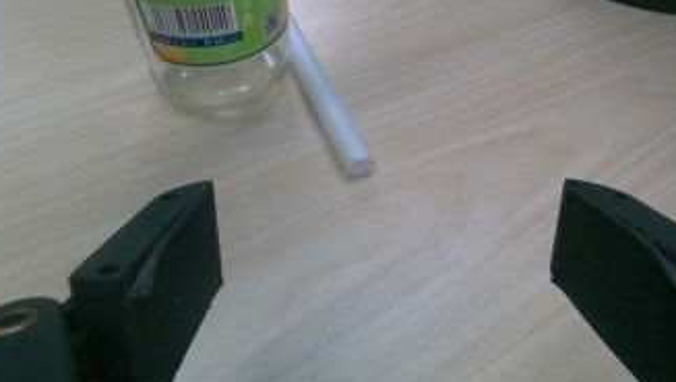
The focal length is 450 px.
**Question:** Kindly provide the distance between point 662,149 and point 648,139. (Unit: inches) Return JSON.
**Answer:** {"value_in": 0.3}

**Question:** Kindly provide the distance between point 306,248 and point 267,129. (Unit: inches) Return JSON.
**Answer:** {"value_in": 2.4}

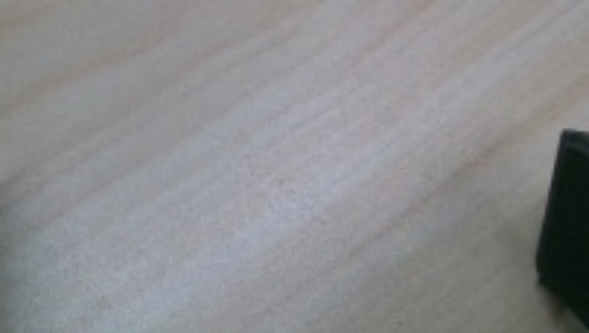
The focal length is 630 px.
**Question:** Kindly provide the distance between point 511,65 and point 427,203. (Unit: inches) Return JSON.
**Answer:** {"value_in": 1.3}

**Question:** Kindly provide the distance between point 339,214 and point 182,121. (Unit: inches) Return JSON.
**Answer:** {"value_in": 1.2}

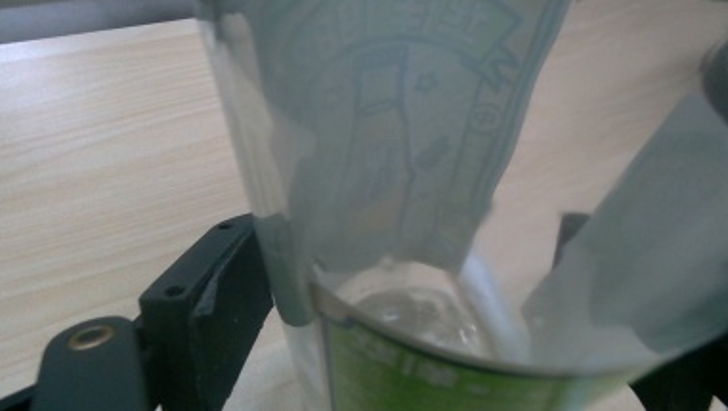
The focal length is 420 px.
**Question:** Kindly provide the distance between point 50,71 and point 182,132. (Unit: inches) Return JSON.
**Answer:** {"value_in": 3.6}

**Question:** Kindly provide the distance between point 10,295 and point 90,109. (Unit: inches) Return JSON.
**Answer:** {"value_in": 3.9}

